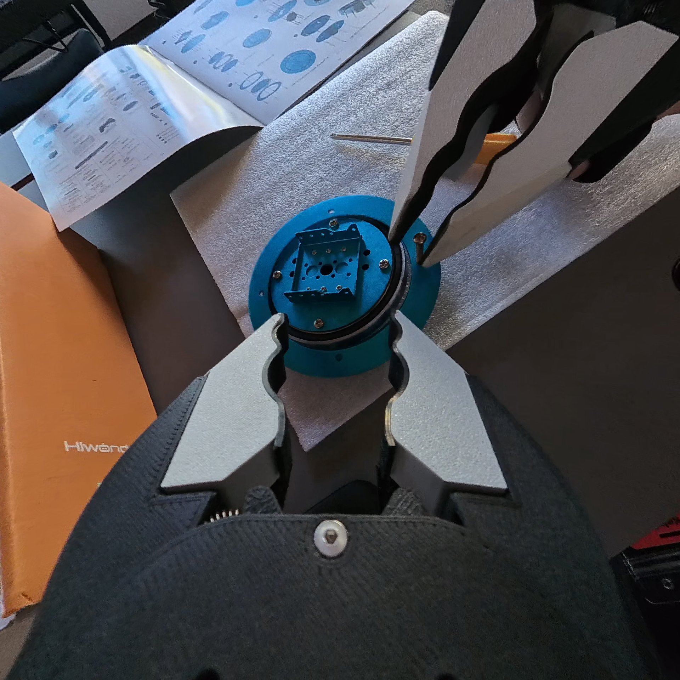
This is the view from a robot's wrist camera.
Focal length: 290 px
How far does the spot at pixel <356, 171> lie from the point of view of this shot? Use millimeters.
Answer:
229
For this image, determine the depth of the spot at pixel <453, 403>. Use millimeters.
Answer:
82
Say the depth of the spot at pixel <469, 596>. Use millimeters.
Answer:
43
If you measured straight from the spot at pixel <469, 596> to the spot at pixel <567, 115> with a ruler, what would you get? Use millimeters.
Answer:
150
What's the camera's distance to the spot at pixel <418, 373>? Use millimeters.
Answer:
93
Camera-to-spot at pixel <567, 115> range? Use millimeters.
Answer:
105
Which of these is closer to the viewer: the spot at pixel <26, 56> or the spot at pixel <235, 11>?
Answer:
spot at pixel <235, 11>
